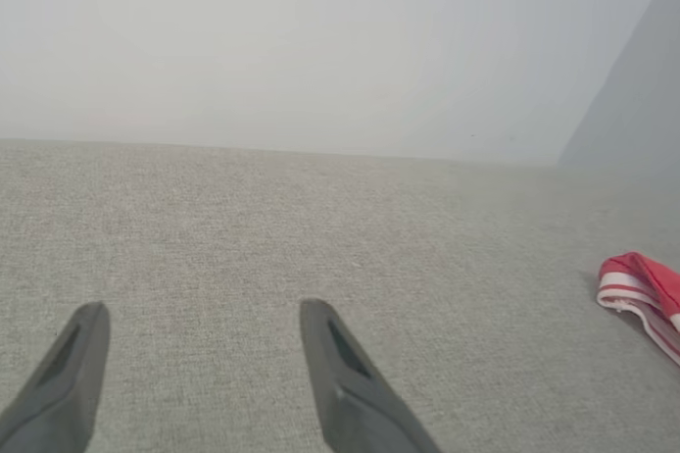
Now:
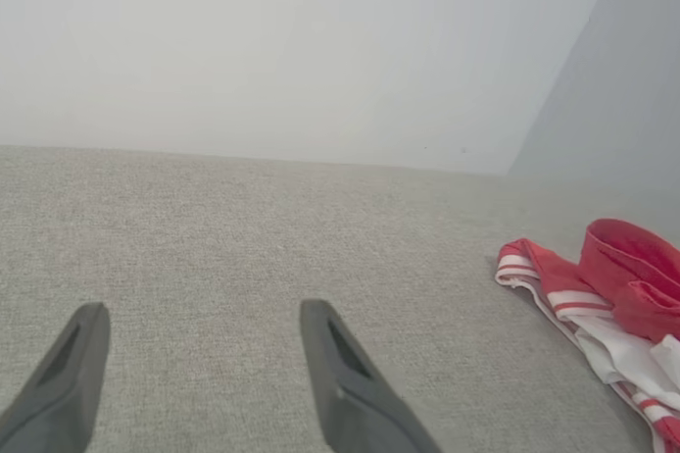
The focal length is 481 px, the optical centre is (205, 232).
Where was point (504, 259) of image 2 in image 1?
[606, 277]
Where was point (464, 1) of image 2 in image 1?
out of view
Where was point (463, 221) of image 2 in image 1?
[547, 228]
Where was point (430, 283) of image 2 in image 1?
[528, 306]
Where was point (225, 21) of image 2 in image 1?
[264, 0]
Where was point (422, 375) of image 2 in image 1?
[541, 423]
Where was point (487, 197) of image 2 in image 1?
[564, 198]
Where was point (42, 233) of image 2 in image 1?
[87, 250]
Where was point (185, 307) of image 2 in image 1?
[261, 342]
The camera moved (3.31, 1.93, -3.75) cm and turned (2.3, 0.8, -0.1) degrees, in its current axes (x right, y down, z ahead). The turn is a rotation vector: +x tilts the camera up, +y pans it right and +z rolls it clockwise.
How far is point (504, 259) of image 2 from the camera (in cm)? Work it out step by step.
Same point in image 1: (606, 277)
Lens distortion: too large to triangulate
Depth by eye ~ 30.9 cm
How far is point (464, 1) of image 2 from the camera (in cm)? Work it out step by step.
Same point in image 1: out of view, so can't triangulate
Depth by eye ~ 60.7 cm
